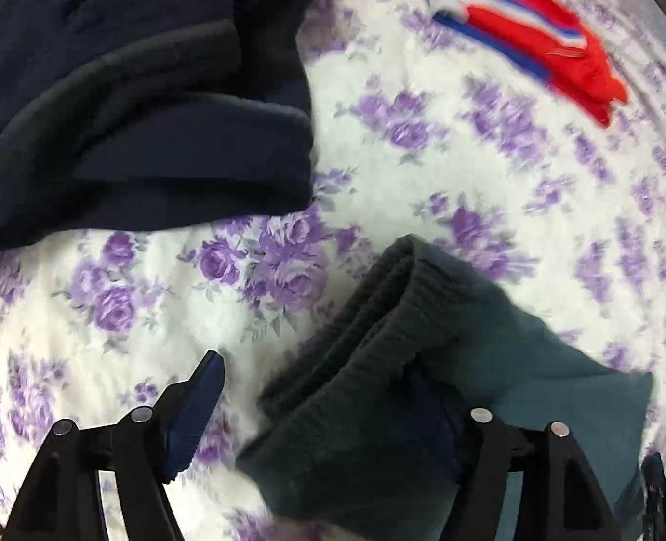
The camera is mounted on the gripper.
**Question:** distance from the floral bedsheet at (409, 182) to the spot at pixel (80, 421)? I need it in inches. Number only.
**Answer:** 8

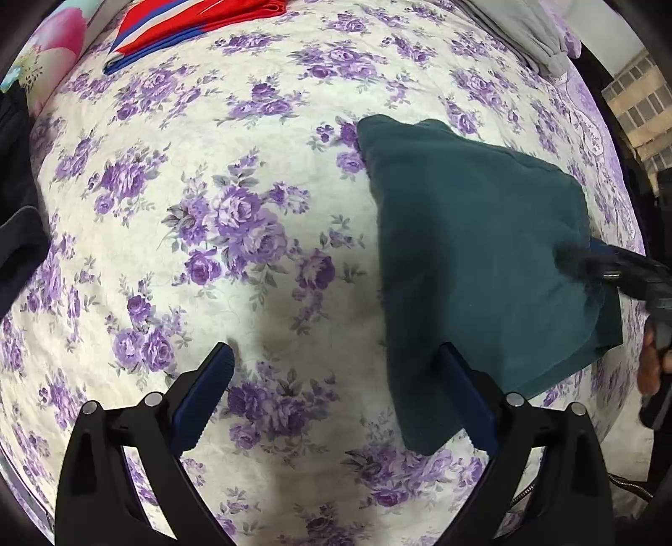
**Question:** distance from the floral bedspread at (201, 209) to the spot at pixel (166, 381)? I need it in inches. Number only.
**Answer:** 4

